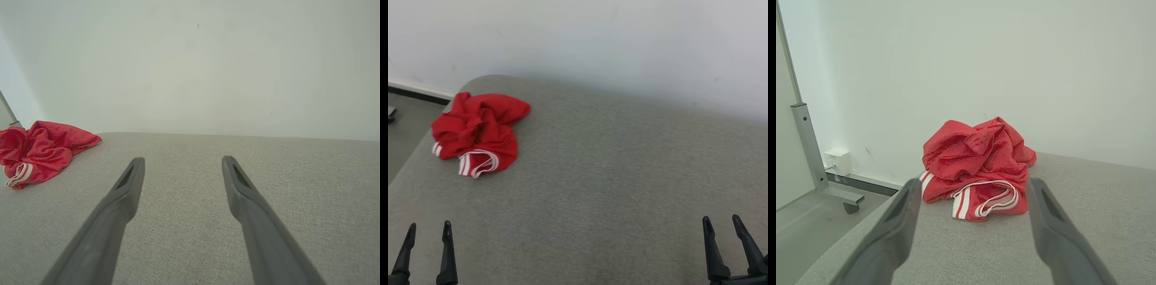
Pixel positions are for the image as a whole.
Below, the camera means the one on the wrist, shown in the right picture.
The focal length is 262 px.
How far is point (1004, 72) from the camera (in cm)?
66.9
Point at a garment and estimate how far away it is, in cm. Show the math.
Position in the image: (976, 168)
Endpoints: (923, 161), (1029, 174)
Span in pixels = √((1029 − 923)² + (174 − 161)²) = 107 px
Real span ≈ 14.9 cm
Depth = focal length × real span / span in pixels = 262 × 14.9 / 107 = 36.5 cm
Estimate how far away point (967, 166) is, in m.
0.331
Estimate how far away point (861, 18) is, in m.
0.766
